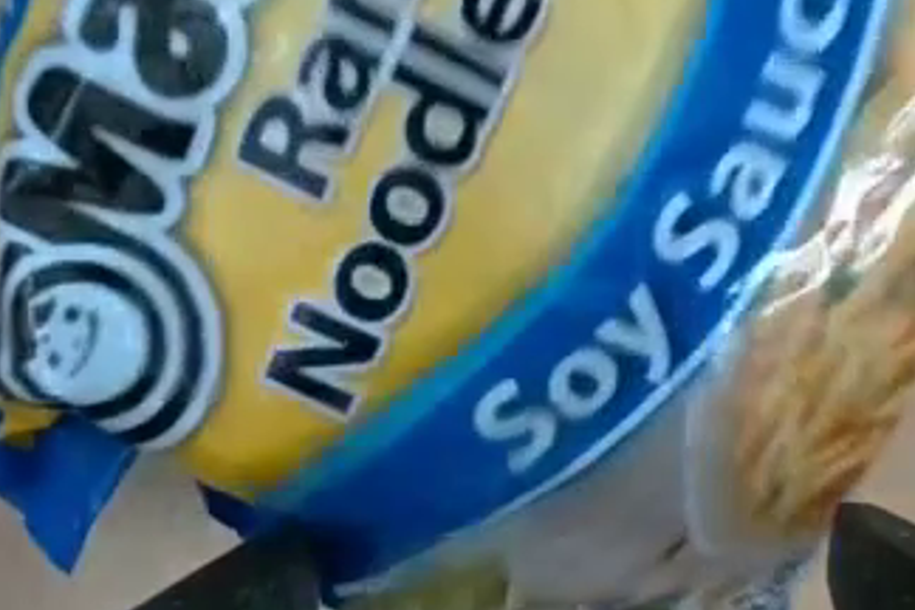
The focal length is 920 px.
Operator: Do you have the yellow-and-blue soy sauce packet in sight? Yes or no?
Robot: yes
